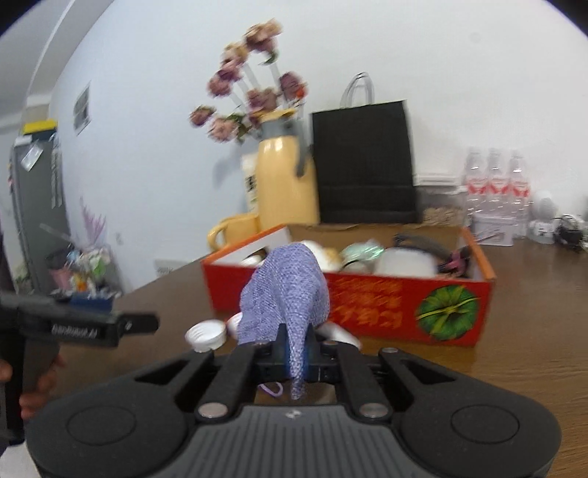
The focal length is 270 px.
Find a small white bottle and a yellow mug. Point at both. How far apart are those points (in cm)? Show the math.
Small white bottle: at (519, 176), depth ≈ 47.5 cm
Yellow mug: at (237, 228), depth ≈ 61.6 cm
Difference across the image ≈ 69.6 cm
Depth difference = 61.6 − 47.5 = 14.1 cm
Total distance = √(difference across the image² + depth difference²) = √(69.6² + 14.1²) = 71.0 cm
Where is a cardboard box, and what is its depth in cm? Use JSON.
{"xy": [441, 309], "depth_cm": 21.7}
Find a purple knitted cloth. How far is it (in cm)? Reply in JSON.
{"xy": [293, 289], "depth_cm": 12.2}
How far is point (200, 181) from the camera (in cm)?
99.8
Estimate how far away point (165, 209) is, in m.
1.15
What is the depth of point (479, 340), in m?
0.22
